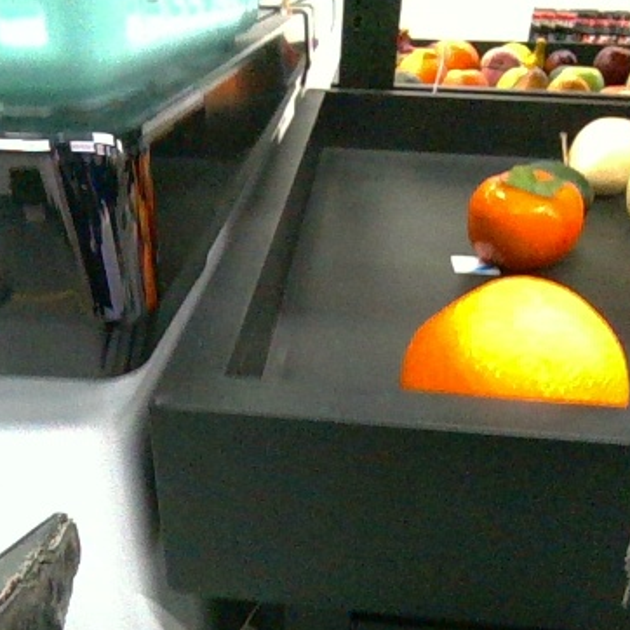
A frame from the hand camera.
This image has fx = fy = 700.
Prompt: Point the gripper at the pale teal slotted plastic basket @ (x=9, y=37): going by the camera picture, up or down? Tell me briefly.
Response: I'd say up.

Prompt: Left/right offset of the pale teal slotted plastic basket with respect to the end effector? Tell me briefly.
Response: Close to 0.089 m left.

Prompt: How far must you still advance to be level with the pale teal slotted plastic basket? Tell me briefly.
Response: 0.145 m forward.

